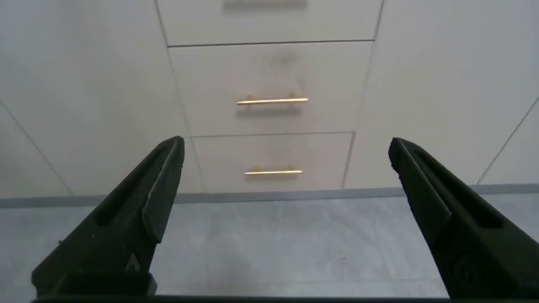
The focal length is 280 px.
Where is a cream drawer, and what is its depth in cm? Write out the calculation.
Location: (315, 71)
Edge pixels: (179, 91), (363, 86)
Apparent size = sqrt((363 - 179)**2 + (91 - 86)**2) = 184 px
Physical size ~ 41.2 cm
Depth = focal length * physical size / apparent size = 280 * 41.2 / 184 = 62.7 cm
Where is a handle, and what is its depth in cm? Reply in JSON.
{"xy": [292, 100], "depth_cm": 63.5}
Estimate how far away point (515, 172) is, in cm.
85.2
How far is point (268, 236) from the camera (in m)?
0.806
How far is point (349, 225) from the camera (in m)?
0.827
